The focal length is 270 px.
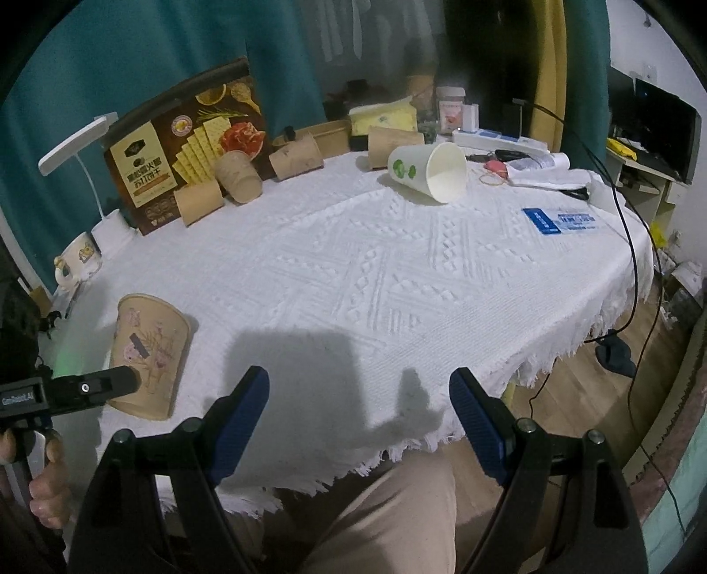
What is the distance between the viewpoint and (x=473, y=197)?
0.303m

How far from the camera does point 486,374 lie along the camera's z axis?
16.1 cm

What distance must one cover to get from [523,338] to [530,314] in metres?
0.024

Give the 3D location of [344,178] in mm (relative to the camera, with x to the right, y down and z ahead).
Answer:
(-19, -185, 400)

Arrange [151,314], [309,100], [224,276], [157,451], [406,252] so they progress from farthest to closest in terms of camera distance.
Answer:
1. [309,100]
2. [224,276]
3. [406,252]
4. [151,314]
5. [157,451]

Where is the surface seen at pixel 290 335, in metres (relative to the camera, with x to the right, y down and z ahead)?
(-0.051, 0.031, 0.205)

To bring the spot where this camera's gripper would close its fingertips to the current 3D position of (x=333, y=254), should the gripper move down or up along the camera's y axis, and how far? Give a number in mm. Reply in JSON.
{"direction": "up", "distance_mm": 77}

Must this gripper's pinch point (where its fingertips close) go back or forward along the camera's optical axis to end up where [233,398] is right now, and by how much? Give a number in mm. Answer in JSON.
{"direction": "back", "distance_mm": 44}

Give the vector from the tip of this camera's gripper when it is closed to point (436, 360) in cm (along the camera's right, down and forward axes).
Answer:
(5.1, 0.6, 4.2)

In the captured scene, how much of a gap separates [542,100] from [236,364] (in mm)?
1002

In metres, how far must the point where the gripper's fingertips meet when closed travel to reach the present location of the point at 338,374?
0.051

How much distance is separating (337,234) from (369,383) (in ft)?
0.571

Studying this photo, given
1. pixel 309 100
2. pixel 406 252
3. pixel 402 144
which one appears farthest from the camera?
pixel 309 100

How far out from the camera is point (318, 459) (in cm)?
14.3

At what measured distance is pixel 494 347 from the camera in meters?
0.169

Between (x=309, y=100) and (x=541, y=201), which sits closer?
(x=541, y=201)

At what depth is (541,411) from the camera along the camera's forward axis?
73.0cm

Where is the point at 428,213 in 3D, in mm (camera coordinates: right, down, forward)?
(80, -92, 290)

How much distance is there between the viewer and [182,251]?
1.120ft

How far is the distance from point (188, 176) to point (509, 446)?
572 mm

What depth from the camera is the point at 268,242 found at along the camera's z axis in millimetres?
305

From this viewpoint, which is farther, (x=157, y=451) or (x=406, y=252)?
(x=406, y=252)

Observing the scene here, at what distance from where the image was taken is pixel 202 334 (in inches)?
8.66

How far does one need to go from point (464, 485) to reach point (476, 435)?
843 millimetres

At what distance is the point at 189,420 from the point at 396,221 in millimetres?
268

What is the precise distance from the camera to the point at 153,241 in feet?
1.318
